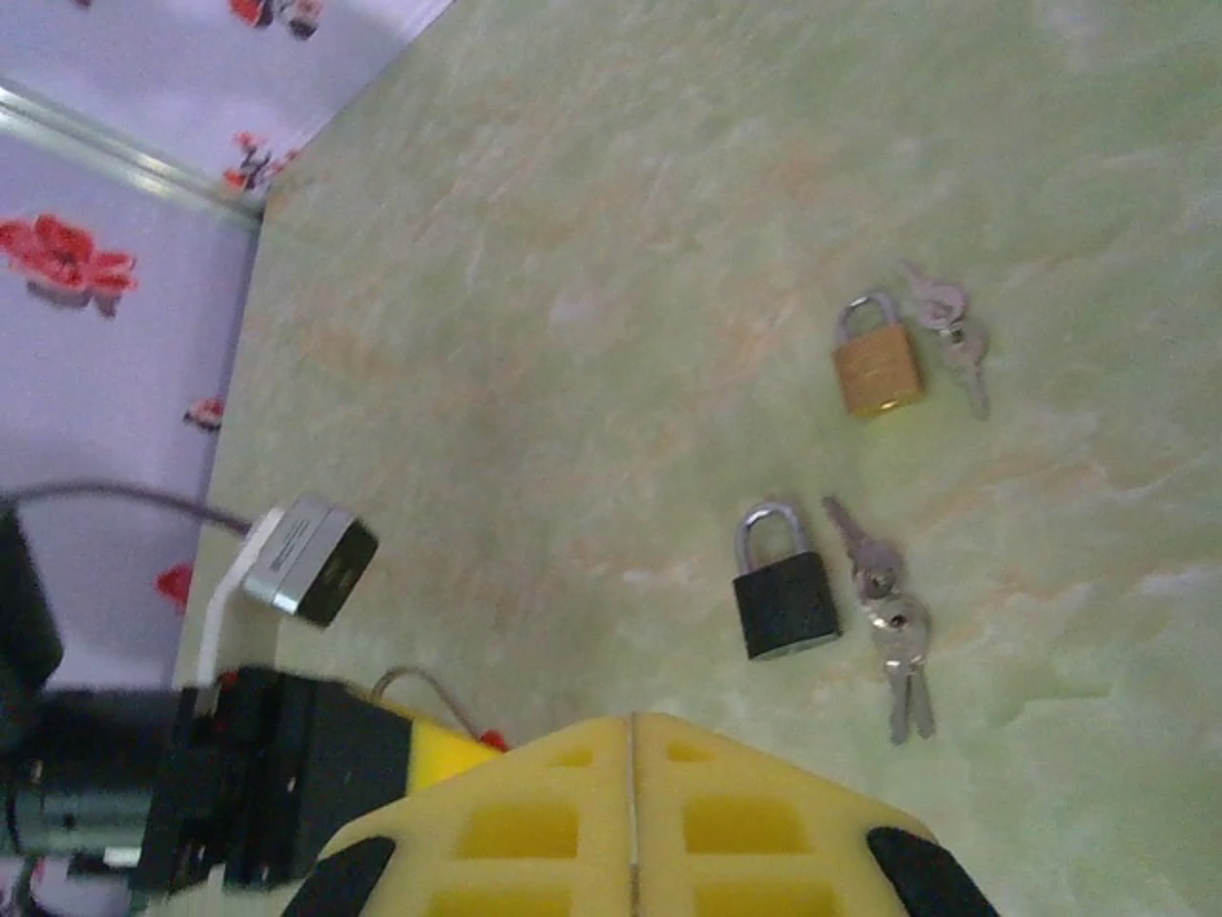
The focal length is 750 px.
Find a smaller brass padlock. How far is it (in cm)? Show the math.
Position in the image: (875, 362)
Edge pixels: (836, 364), (909, 341)
Size in the image = √((909 - 836)² + (364 - 341)²) = 77 px
True size ≈ 2.4 cm
Depth = focal length · true size / size in the image = 750 · 2.4 / 77 = 23.4 cm
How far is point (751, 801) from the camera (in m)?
0.072
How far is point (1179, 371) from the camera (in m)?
0.191
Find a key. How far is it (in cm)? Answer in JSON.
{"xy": [875, 562], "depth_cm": 23.3}
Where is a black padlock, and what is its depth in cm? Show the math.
Position in the image: (787, 610)
Edge pixels: (766, 502), (796, 652)
Size in the image = √((796 - 766)² + (652 - 502)²) = 153 px
True size ≈ 5.2 cm
Depth = focal length · true size / size in the image = 750 · 5.2 / 153 = 25.5 cm
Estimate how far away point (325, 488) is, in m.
0.518
